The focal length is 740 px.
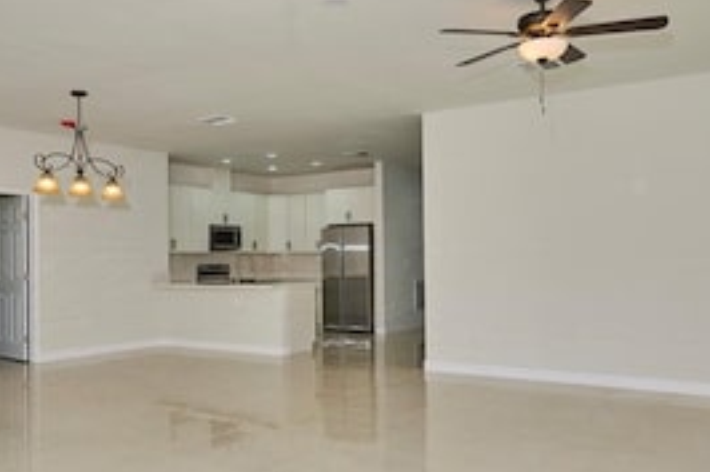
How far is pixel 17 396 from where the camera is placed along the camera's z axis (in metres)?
6.31

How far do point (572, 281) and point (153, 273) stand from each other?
5493 millimetres

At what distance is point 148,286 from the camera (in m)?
9.78

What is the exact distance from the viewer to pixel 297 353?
9086 millimetres

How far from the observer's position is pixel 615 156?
274 inches

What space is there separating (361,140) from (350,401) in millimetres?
4066

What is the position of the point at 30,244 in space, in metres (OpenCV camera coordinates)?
(-3.89, 0.10, 8.39)

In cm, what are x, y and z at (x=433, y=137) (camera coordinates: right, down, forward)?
(76, -102, 780)

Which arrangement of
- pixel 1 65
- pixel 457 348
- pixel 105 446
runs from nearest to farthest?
pixel 105 446
pixel 1 65
pixel 457 348

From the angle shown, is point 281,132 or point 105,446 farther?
point 281,132

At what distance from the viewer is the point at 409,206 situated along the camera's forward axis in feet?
39.7

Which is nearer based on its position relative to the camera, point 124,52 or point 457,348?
point 124,52

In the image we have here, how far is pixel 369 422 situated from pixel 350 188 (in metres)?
6.98

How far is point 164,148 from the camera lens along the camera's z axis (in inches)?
381

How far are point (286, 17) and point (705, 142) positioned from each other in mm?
3911

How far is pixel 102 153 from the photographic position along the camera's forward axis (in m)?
9.14

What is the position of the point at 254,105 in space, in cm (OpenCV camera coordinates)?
(-102, -127, 715)

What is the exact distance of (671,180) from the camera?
6.72 metres

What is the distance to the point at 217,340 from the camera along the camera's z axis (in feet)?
31.0

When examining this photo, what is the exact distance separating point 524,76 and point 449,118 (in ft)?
4.57

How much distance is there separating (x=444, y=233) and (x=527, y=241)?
2.80 feet

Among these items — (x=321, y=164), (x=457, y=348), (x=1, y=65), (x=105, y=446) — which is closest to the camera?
(x=105, y=446)
